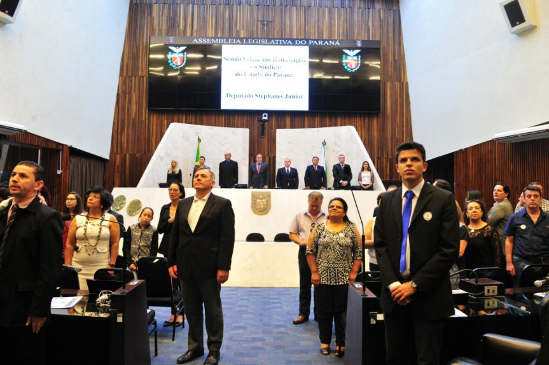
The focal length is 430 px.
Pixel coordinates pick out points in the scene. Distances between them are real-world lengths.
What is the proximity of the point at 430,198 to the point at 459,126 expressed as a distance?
8696mm

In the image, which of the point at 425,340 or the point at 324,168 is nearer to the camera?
the point at 425,340

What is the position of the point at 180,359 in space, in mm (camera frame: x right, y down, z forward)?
(-714, 1343, 3246)

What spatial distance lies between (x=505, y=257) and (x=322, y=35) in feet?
30.5

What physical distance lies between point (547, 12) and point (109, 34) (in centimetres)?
991

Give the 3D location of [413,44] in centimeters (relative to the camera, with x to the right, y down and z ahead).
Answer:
(385, -384, 1188)

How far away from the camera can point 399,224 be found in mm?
2135

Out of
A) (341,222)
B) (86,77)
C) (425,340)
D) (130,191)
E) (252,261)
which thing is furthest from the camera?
(86,77)

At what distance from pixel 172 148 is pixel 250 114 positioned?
249 cm

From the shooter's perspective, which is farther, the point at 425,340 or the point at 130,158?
the point at 130,158

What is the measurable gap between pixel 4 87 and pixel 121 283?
670 centimetres

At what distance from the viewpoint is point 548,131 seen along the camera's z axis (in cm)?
684

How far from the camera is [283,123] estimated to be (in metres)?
12.3

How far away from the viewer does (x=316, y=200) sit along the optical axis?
4.42 m

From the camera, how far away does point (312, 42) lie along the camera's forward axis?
40.0 ft

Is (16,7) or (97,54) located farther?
(97,54)

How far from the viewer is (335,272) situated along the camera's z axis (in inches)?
138

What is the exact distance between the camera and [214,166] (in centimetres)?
1180

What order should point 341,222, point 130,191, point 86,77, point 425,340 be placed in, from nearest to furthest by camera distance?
point 425,340, point 341,222, point 130,191, point 86,77

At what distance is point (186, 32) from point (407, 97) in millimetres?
6667

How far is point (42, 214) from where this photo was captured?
224 cm

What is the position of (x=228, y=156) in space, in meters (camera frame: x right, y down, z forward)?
(-1.07, -0.62, 10.01)

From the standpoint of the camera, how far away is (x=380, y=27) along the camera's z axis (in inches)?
495
